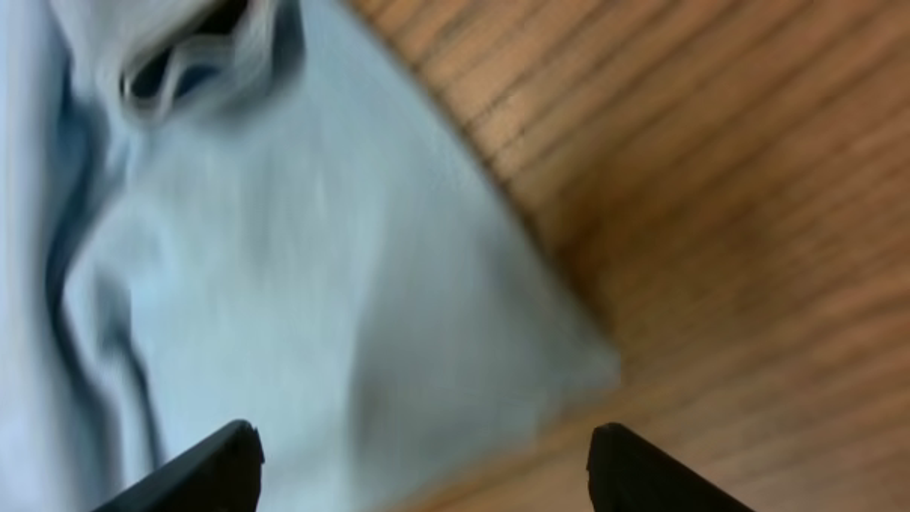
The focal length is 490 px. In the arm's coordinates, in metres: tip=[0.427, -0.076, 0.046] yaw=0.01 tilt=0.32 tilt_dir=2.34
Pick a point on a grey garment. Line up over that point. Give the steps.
Grey garment: at (315, 294)
Spot straight below the gripper: (463, 354)
Gap right in the picture ≈ -0.047 m
Gap up in the picture ≈ 0.014 m
Picture right, in the arm's axes = (cos(yaw), sin(yaw)) = (cos(0.01), sin(0.01)) = (1.000, 0.010)
Picture up, in the arm's axes = (-sin(yaw), cos(yaw)) = (-0.010, 1.000)
Move = gap right · picture right + gap up · picture up = -0.047 · (1.000, 0.010) + 0.014 · (-0.010, 1.000) = (-0.047, 0.014) m
Target = tip + move = (0.427, -0.076) + (-0.047, 0.014) = (0.380, -0.062) m
Distance to move = √((-0.047)² + 0.014²) = 0.049 m
Already lined up (within 0.02 m)? 0.049 ≥ 0.02, so no
